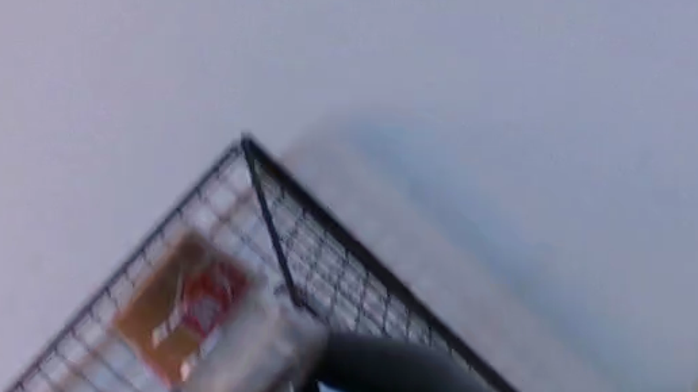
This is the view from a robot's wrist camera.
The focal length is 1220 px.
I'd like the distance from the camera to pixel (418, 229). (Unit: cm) 58.9 cm
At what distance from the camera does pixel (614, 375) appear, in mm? 611 mm
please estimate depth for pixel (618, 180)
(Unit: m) 0.578 m
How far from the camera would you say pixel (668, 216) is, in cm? 58.3 cm
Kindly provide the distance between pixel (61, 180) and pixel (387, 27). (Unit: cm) 16.8 cm
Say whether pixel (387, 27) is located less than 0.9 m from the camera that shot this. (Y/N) Y
